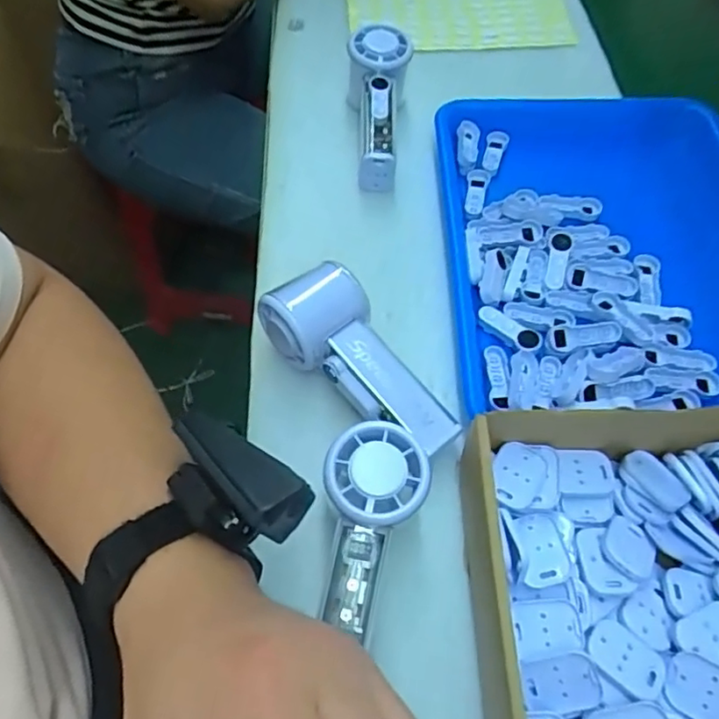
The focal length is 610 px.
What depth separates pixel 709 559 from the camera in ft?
1.135

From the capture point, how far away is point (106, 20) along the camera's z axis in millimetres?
753

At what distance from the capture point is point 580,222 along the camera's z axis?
0.498 metres

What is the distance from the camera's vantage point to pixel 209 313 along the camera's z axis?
4.177 feet

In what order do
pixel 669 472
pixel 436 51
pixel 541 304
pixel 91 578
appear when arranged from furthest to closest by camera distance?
pixel 436 51 > pixel 541 304 > pixel 669 472 > pixel 91 578

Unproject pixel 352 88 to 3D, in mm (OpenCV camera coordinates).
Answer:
(-6, -241, 540)

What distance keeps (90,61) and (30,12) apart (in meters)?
0.688

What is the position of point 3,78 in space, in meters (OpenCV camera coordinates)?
(-0.800, -0.631, 1.362)

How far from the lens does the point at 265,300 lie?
0.393 meters

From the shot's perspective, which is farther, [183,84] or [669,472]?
[183,84]

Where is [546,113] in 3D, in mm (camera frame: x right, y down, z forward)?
(169, -222, 548)

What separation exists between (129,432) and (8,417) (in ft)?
0.184

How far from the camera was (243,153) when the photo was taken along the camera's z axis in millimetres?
824

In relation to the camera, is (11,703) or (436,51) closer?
(11,703)

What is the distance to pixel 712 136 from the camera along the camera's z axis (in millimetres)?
541

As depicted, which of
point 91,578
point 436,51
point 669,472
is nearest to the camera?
point 91,578

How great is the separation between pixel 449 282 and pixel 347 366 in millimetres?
143

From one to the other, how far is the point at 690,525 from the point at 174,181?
767mm

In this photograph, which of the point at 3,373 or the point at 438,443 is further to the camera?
the point at 438,443

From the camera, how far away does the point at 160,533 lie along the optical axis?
0.830 feet

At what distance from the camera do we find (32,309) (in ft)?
1.122

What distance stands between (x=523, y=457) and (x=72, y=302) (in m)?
0.281

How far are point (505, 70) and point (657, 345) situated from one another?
40.6 cm
